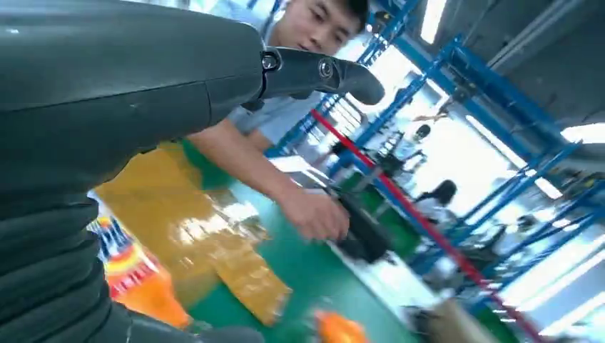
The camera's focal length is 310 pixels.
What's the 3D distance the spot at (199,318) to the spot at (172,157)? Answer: 14.1 in.
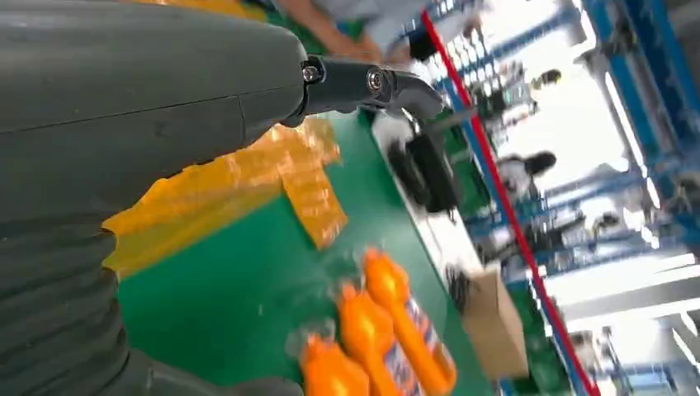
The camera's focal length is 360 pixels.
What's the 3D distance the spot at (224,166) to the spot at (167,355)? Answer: 8.4 in.
